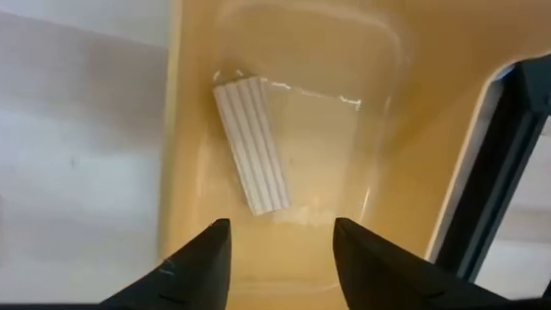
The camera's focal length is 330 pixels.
Operator: Ignoring left-right and up-down, how far ahead of the fingers along the gripper's axis is the plain wooden bar at (251, 148)?
a. 11 cm
b. 16 cm
c. 5 cm
d. 7 cm
Robot: d.
Operator: So is the plain wooden bar at (251, 148) left of the fingers, or right of them?
a. left
b. right
Robot: a.
